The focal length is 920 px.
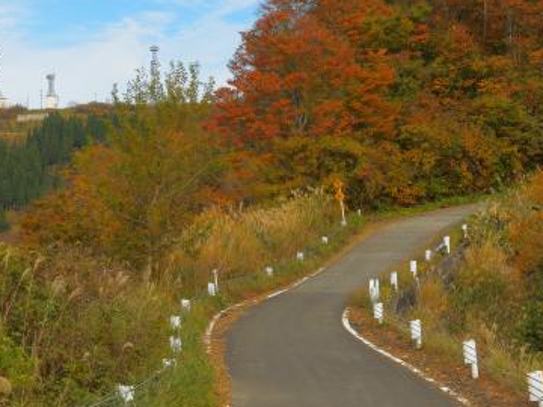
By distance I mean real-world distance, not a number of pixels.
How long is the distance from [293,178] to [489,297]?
765 inches

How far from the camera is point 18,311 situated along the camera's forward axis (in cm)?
954

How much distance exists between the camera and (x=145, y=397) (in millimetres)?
10655

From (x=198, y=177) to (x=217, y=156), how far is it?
117cm

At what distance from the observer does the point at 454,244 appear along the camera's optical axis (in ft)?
113

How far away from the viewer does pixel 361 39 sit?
48407mm

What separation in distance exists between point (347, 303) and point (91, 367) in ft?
60.4

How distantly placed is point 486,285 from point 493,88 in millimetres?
25436

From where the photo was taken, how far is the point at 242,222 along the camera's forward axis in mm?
36824

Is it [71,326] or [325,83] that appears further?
[325,83]

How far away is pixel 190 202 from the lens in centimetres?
2467

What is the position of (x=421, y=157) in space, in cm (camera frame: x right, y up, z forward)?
(768, 237, 4753)

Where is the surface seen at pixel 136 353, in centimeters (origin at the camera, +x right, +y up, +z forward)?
(-171, -189, 1162)

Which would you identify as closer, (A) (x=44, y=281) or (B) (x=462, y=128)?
(A) (x=44, y=281)

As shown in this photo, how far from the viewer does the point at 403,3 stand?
184ft

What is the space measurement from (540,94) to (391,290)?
25.0 metres

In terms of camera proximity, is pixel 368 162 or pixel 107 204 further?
pixel 368 162

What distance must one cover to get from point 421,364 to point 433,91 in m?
34.7

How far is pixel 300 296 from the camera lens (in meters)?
29.9

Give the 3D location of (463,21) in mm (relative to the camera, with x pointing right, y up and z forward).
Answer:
(11288, 10696, 54240)

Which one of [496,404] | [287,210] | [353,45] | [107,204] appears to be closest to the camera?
[496,404]

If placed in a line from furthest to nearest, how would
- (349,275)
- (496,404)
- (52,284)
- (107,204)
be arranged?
(349,275) > (107,204) > (496,404) > (52,284)

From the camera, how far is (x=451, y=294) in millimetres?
25638
